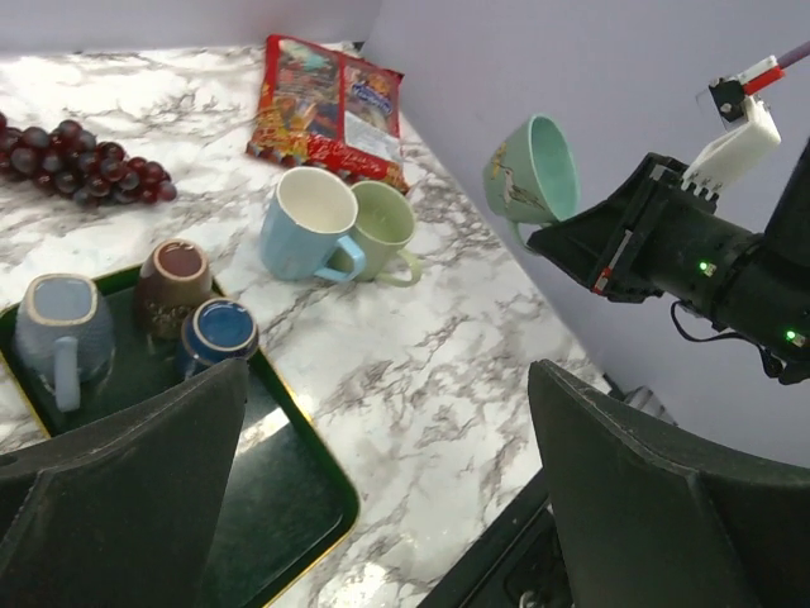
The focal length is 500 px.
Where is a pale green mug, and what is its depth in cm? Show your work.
Location: (384, 228)
Endpoints: (377, 181), (389, 284)
Size in the image = √((389 − 377)² + (284 − 181)²) = 104 px
Physical size ≈ 12.5 cm
Depth = focal length × physical size ÷ size in the image = 500 × 12.5 ÷ 104 = 60.1 cm
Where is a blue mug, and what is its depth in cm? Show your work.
Location: (220, 329)
Endpoints: (178, 345), (253, 321)
Size in the image = √((253 − 178)² + (345 − 321)²) = 79 px
Physical size ≈ 6.3 cm
Depth = focal length × physical size ÷ size in the image = 500 × 6.3 ÷ 79 = 39.9 cm
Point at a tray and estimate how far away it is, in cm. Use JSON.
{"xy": [291, 506], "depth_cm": 44.6}
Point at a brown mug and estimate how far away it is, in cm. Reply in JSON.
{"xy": [175, 279], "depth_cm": 40.3}
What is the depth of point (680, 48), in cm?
56.3
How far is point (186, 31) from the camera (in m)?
0.64
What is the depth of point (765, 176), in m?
0.55
